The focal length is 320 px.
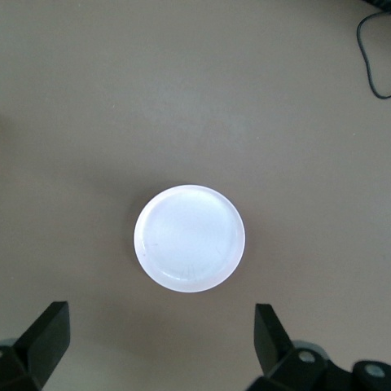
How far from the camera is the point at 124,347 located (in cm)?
56.5

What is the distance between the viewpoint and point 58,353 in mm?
134

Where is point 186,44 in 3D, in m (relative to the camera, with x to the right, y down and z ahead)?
(-0.015, -0.237, 0.496)

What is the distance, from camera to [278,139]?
52.1 centimetres

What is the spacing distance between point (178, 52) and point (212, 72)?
6.1 cm

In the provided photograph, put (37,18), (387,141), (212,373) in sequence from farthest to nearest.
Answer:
(212,373) → (387,141) → (37,18)

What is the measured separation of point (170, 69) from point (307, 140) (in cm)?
25.0

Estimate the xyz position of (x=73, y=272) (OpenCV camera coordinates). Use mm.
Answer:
(-213, 135, 543)

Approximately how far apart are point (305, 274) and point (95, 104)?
0.46m

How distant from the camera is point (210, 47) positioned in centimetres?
49.7

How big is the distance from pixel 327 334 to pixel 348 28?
521 millimetres

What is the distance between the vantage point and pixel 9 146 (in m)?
0.51

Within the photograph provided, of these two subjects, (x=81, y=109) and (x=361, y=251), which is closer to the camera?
(x=81, y=109)

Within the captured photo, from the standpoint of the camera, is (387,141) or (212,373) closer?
(387,141)

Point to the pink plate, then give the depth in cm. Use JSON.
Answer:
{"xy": [189, 237], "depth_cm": 53.4}

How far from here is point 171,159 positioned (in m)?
0.52

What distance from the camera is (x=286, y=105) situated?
51.4cm

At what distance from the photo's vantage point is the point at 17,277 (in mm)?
541
